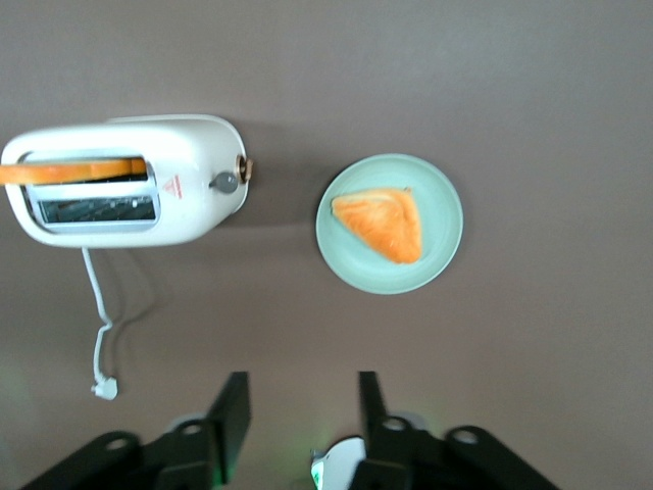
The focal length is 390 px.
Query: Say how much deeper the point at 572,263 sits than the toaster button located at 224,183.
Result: 156 millimetres
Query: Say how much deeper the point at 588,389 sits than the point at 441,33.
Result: 159 millimetres
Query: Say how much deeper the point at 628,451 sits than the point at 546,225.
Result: 125 millimetres
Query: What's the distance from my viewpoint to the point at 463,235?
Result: 566 millimetres
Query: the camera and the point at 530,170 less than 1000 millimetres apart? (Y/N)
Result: Y
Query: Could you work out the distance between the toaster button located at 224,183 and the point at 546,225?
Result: 440 millimetres
